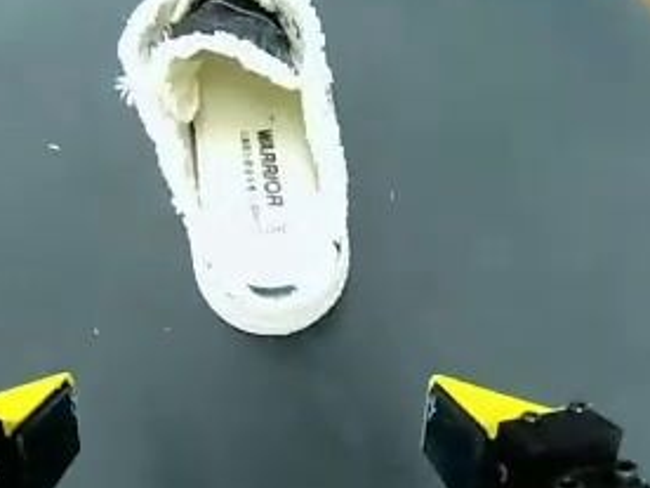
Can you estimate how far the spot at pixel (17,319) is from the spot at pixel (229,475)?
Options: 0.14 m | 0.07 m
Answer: 0.14 m
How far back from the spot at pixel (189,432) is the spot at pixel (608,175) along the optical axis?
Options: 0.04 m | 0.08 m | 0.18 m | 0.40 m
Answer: 0.08 m
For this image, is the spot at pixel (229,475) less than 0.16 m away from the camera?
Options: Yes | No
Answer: No
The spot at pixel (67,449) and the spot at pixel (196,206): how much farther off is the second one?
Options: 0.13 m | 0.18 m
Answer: 0.13 m
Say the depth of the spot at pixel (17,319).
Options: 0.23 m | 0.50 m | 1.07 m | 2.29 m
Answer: 0.23 m
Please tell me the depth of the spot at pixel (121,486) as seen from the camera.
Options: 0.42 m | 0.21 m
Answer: 0.21 m
